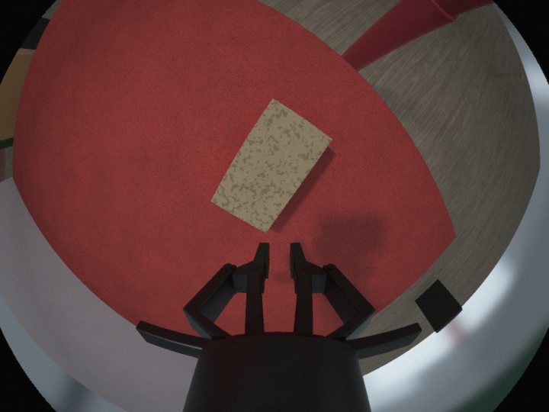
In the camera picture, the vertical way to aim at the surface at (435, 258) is down.
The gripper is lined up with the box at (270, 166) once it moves 9mm to the left and 54mm up.
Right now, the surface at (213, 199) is 86mm from the gripper tips.
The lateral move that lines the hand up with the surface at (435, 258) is 326mm to the right.
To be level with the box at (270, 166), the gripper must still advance 53mm.
